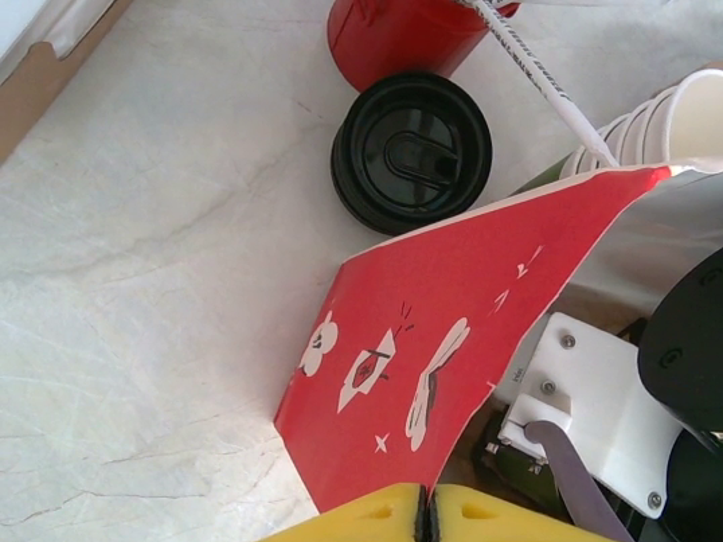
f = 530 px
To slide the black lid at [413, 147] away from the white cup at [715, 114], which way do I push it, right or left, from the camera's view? left
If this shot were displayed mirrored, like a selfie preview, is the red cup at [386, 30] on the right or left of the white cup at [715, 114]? right
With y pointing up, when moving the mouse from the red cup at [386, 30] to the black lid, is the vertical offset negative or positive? negative
